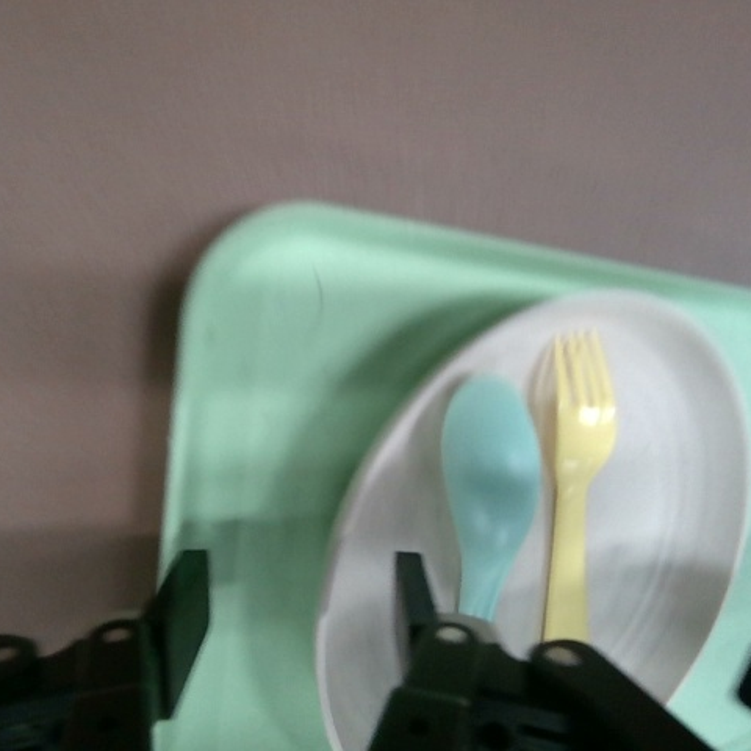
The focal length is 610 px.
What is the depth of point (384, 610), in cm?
17.7
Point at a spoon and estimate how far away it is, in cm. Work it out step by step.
Position in the image: (492, 462)
Edges: (483, 377), (503, 582)
Apparent span = √((503 - 483)² + (582 - 377)²) = 206 px
True span ≈ 6.0 cm
Depth = focal length · true span / apparent span = 610 · 6.0 / 206 = 17.8 cm
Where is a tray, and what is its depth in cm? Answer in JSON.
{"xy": [324, 309], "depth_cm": 16.3}
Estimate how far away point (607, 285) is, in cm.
20.5
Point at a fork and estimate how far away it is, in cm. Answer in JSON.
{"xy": [585, 398], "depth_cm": 19.4}
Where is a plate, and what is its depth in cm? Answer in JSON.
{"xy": [668, 501], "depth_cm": 23.1}
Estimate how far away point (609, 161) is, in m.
0.204
